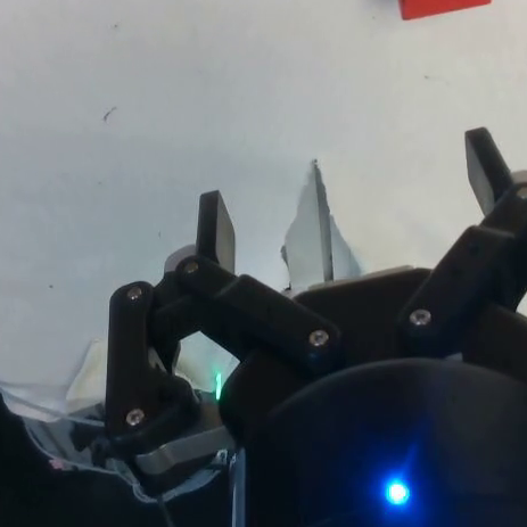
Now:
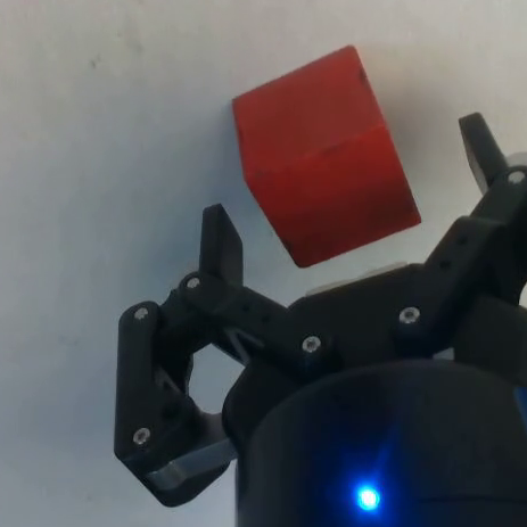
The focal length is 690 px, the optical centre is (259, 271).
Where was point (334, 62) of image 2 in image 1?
out of view
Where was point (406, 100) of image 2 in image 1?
out of view
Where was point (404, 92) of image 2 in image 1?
out of view
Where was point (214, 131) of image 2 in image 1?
out of view
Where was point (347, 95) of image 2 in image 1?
out of view
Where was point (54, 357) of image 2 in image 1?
[187, 87]
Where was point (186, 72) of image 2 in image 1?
out of view
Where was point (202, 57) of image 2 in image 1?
out of view
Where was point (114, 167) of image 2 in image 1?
out of view
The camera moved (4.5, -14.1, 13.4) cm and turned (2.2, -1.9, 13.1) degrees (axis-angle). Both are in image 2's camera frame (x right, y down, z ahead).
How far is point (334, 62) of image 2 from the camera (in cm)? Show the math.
In image 1: out of view, so can't triangulate
Estimated depth ≈ 24.6 cm
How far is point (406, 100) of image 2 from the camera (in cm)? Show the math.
In image 1: out of view, so can't triangulate
Estimated depth ≈ 26.9 cm
